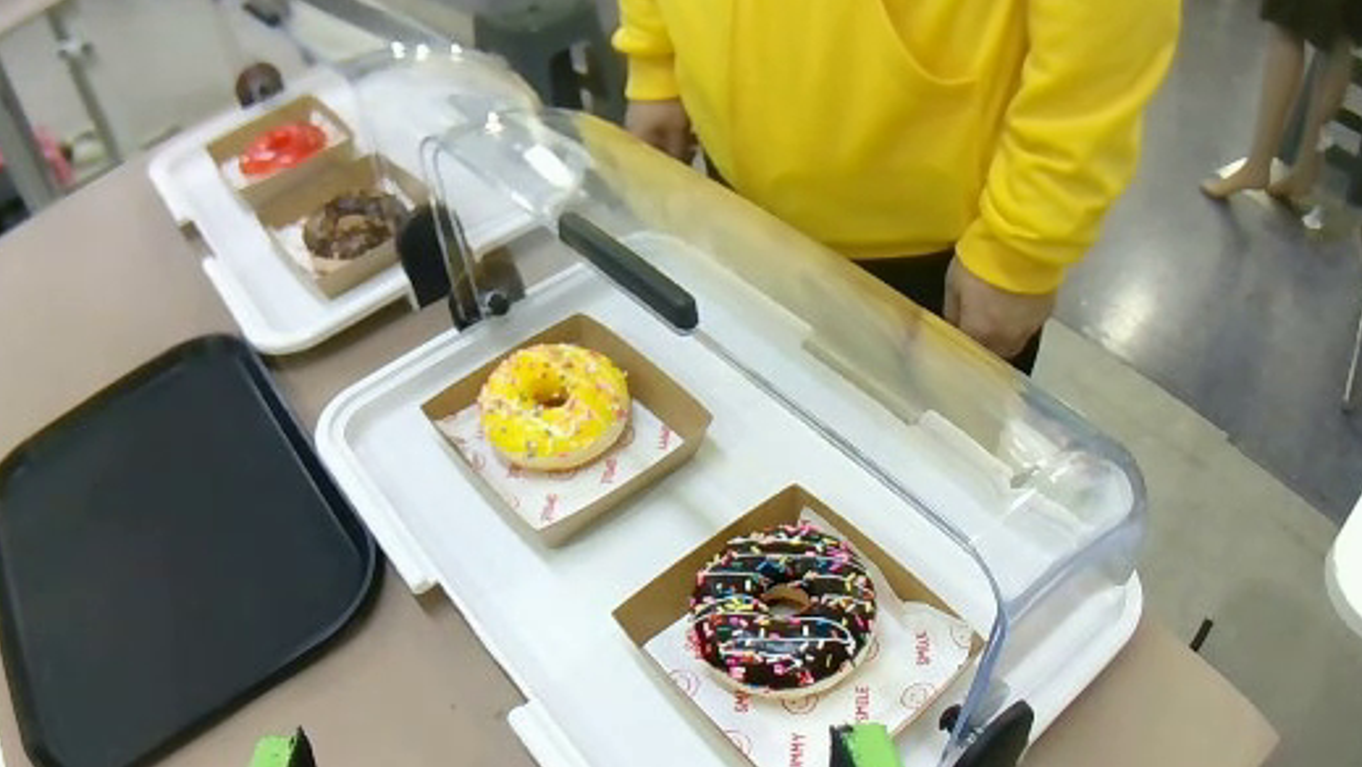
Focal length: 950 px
I'd like to know the width of the yellow donut at (555,403). Use meters. Tell me briefly.
0.093 m, roughly.
I'd like to know the width of the sprinkled donut at (793,652). Use meters. Tell me briefly.
0.091 m, roughly.
How far into the scene is the yellow donut at (555,403), counting from the camera (meters)? Tell me briefly.
0.594 m or so.
